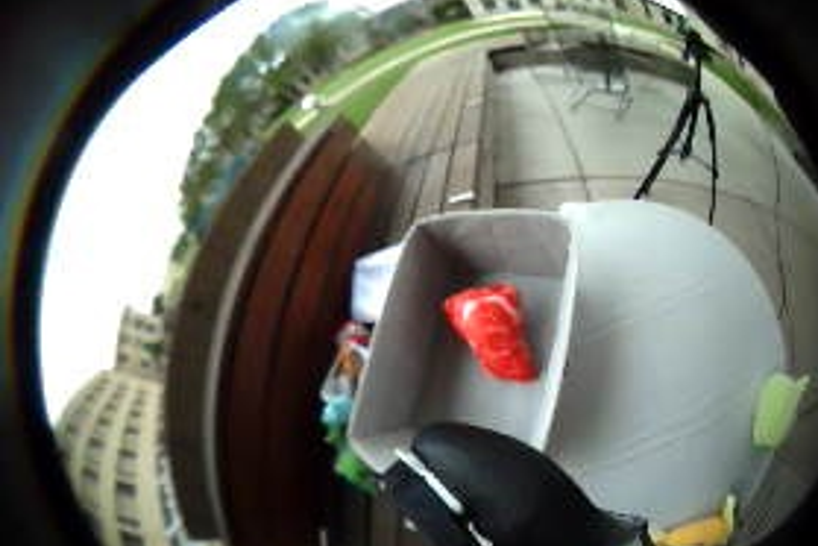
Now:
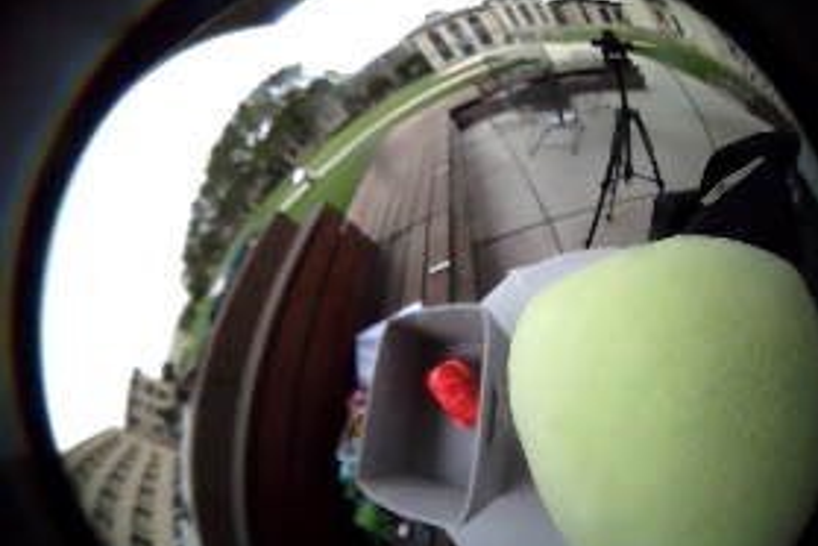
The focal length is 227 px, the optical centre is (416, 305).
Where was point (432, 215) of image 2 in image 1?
[457, 144]
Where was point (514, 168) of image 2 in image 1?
[551, 119]
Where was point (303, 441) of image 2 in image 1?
[285, 376]
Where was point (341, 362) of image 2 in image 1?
[335, 290]
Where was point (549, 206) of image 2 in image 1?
[585, 165]
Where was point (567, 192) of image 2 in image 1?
[607, 155]
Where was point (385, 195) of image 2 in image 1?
[405, 119]
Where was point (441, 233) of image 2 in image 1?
[466, 163]
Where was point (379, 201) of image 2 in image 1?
[398, 124]
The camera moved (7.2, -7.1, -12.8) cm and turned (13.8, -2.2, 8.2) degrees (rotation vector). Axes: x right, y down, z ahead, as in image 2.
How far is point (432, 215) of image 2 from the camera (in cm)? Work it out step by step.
In image 1: (457, 144)
Lens distortion: too large to triangulate
Depth by eye: about 147.1 cm
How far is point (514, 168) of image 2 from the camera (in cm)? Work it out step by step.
In image 1: (551, 119)
Lens distortion: too large to triangulate
Depth by eye: about 172.9 cm
